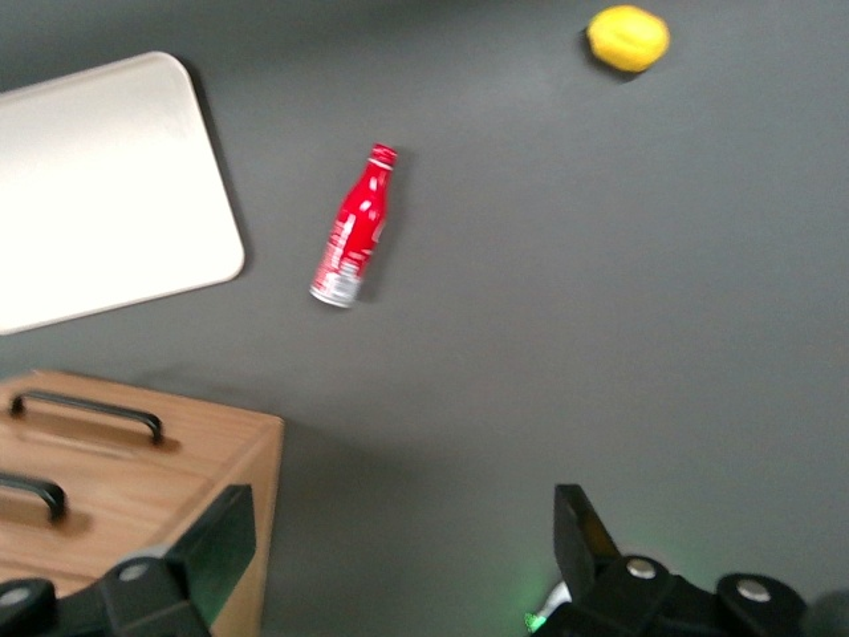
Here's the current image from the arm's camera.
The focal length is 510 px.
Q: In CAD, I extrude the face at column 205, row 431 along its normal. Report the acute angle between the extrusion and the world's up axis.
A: 89°
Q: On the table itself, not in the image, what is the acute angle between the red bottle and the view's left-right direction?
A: 66°
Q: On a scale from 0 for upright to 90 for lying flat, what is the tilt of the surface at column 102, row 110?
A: 90°
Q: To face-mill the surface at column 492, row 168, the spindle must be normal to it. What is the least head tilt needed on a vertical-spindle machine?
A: 0°
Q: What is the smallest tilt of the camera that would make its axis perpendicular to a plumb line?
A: 77°
